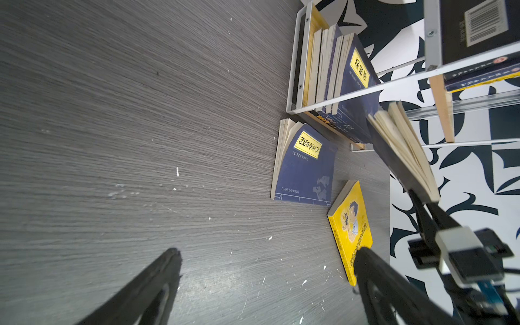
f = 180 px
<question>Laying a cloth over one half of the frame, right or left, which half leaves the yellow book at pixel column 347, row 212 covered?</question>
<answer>Right</answer>
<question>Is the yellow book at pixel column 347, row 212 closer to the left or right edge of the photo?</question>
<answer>Right</answer>
